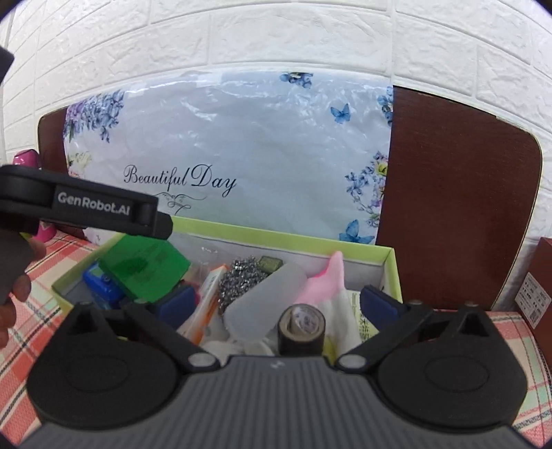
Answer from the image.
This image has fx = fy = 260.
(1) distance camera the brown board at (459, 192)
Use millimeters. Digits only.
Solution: 218
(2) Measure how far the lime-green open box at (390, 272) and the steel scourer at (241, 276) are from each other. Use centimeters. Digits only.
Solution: 12.9
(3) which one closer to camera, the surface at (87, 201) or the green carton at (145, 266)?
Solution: surface at (87, 201)
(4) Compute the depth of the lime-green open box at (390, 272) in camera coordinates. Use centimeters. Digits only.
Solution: 20.7
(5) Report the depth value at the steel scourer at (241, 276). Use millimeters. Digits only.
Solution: 210
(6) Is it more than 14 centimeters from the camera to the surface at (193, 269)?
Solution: Yes
